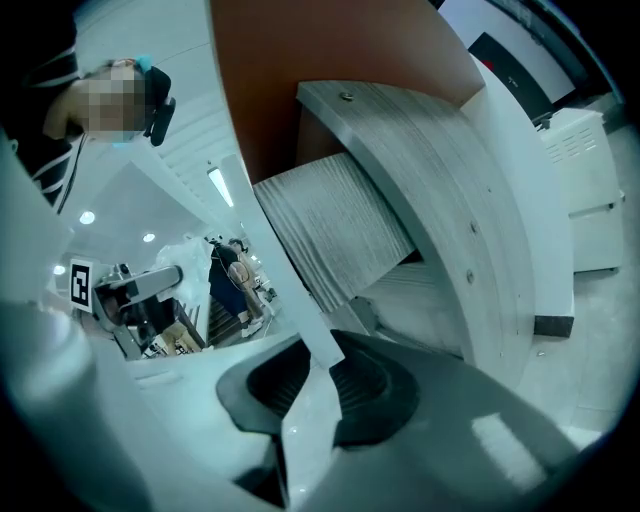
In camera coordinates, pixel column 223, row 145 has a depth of 1.84 m.
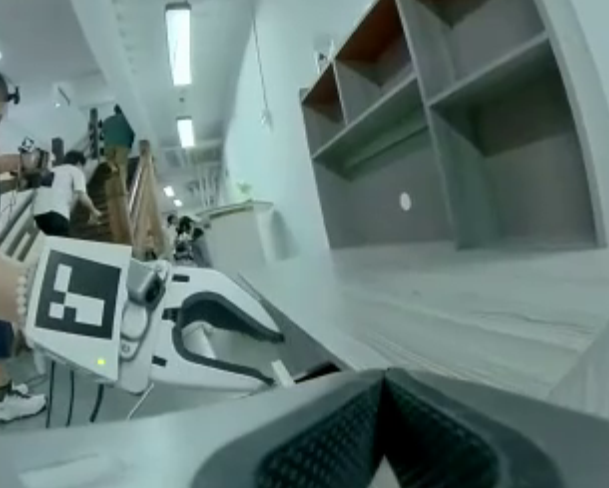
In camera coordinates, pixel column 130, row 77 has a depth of 2.95 m.
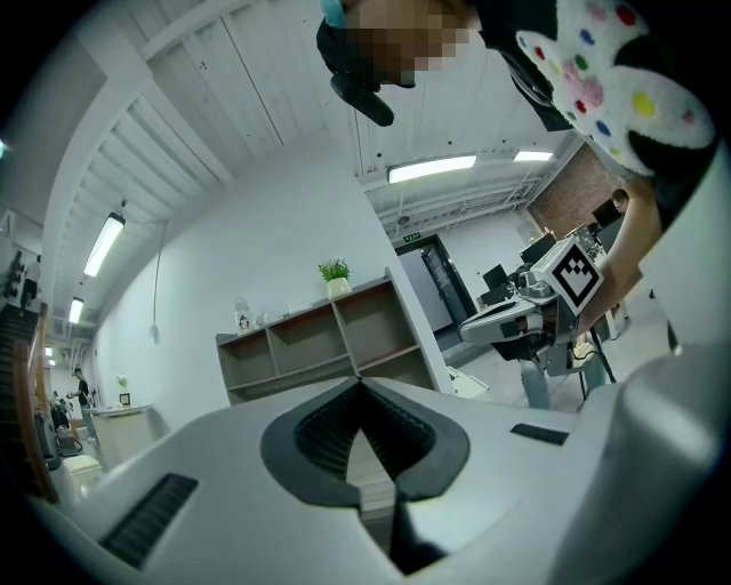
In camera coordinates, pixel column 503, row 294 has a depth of 2.48 m.
